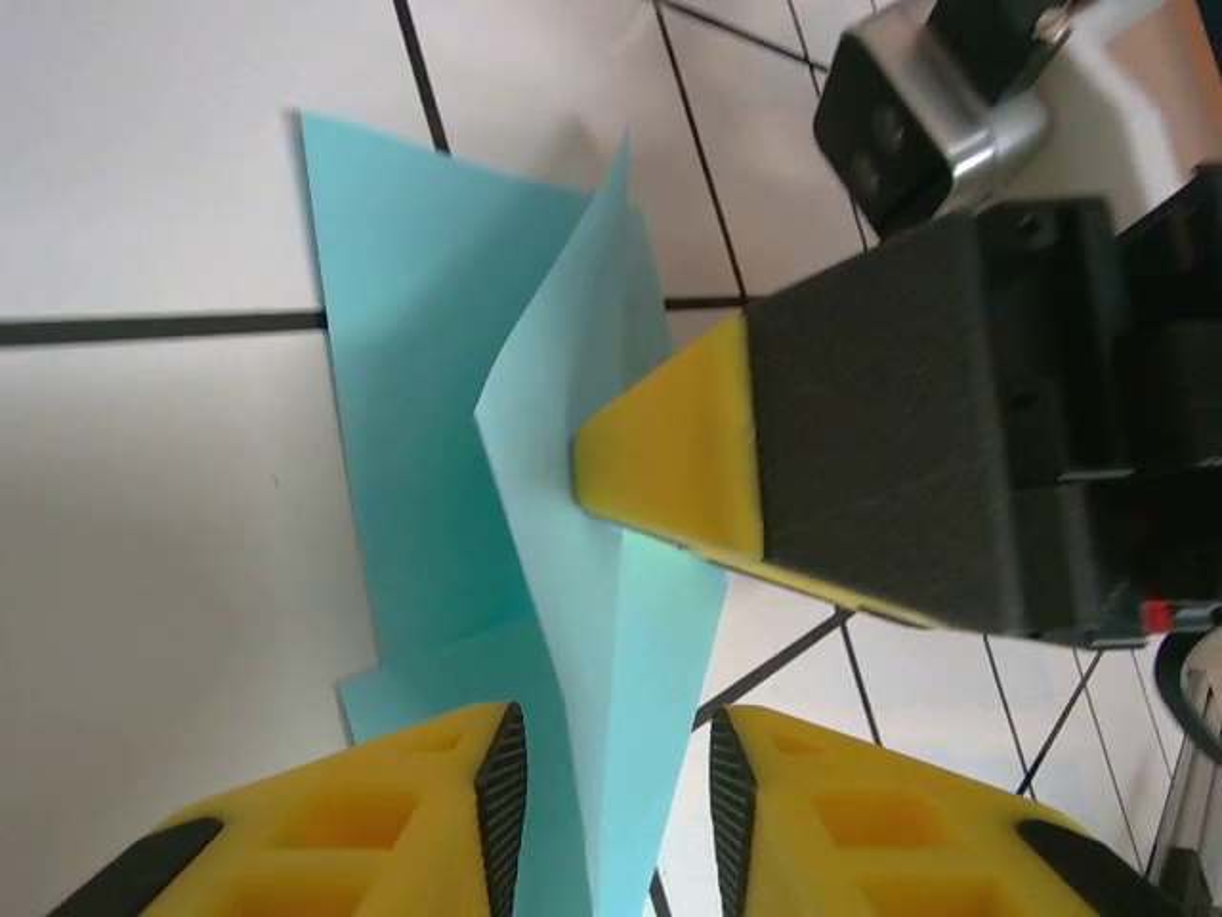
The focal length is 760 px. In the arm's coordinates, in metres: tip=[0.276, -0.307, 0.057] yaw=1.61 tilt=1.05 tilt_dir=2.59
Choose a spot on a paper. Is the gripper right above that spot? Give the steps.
Paper: pixel (461, 268)
Going straight down, the gripper lands at: (413, 736)
Gap right in the picture ≈ 0.001 m
Gap up in the picture ≈ 0.091 m
Picture right, in the arm's axes = (cos(yaw), sin(yaw)) = (cos(1.61), sin(1.61)) = (-0.039, 0.999)
Picture up, in the arm's axes = (-sin(yaw), cos(yaw)) = (-0.999, -0.039)
Move = gap right · picture right + gap up · picture up = 0.001 · (-0.039, 0.999) + 0.091 · (-0.999, -0.039) = (-0.091, -0.003) m
New position = tip + move = (0.276, -0.307) + (-0.091, -0.003) = (0.185, -0.310) m
Distance to move = √((-0.091)² + (-0.003)²) = 0.091 m
Lined up (within 0.02 m)? 0.091 ≥ 0.02, so no
